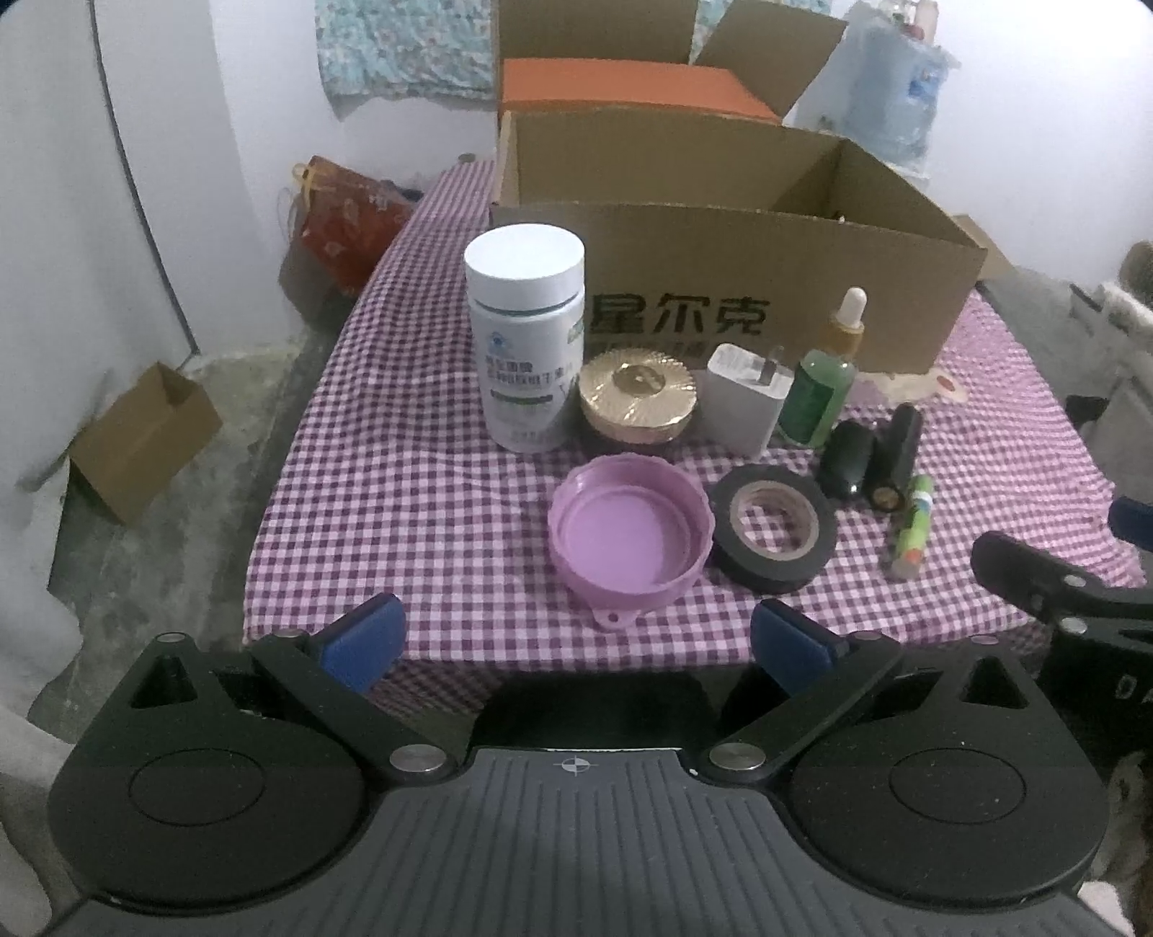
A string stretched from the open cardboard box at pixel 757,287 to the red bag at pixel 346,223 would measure 35.3 inches.
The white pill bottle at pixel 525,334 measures 1.9 inches across.
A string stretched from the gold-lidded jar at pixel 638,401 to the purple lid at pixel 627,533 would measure 2.4 inches.
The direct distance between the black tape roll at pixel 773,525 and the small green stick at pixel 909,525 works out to 2.9 inches.
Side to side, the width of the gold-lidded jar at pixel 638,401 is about 2.1 inches.
